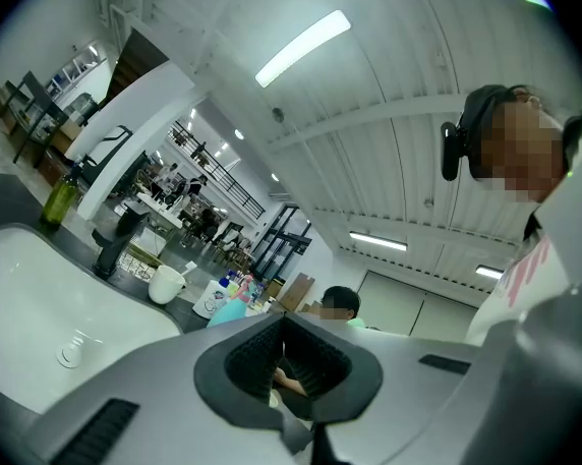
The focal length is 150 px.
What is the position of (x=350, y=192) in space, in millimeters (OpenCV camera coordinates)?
(1066, -708, 2622)

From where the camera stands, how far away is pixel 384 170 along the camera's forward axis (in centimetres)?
184.6

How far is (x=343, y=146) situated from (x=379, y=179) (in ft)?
2.31

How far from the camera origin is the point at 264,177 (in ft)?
17.28

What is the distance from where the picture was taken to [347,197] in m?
2.79

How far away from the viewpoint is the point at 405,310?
307.5cm

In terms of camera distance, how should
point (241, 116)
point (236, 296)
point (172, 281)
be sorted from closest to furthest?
point (172, 281)
point (236, 296)
point (241, 116)

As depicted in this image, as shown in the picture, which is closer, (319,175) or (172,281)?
(172,281)

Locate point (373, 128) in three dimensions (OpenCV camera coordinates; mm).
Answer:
(962, -1185, 1461)

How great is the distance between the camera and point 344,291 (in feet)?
2.70

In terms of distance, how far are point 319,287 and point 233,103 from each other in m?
4.92

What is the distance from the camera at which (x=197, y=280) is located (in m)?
2.37

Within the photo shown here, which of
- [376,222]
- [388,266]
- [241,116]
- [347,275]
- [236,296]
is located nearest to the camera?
[236,296]

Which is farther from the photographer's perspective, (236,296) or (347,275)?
(347,275)

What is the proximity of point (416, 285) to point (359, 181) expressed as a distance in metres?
3.12

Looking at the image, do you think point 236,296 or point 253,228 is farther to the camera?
point 253,228

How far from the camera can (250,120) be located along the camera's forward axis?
7.503ft

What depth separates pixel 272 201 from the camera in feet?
18.66

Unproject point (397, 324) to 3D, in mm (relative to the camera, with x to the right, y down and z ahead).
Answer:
(2608, 2197, 3001)

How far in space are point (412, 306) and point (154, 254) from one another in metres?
5.20

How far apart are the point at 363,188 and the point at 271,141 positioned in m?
1.81

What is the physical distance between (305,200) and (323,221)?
0.84m

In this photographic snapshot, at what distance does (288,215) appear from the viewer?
5729mm
